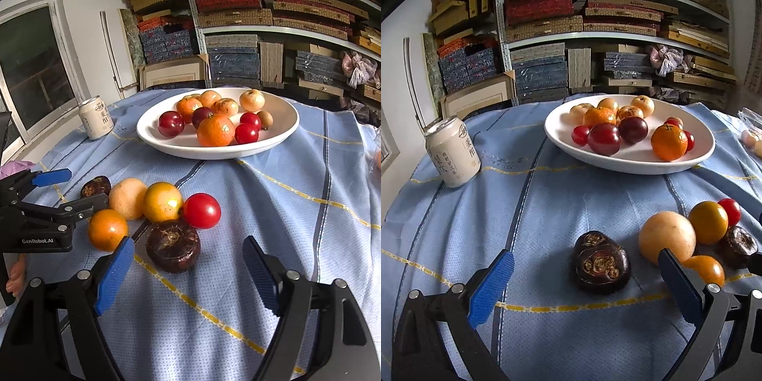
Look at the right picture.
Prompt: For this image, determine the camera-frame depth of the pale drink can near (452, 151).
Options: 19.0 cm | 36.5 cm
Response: 19.0 cm

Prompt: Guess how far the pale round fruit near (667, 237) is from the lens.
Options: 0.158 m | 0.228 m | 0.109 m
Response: 0.109 m

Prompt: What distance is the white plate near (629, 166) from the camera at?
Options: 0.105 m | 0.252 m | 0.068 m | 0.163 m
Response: 0.163 m

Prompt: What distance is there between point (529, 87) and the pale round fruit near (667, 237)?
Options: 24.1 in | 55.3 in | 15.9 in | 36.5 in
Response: 55.3 in

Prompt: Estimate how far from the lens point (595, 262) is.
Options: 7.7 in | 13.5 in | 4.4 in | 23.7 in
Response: 4.4 in

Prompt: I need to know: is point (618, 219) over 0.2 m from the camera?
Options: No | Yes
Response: No

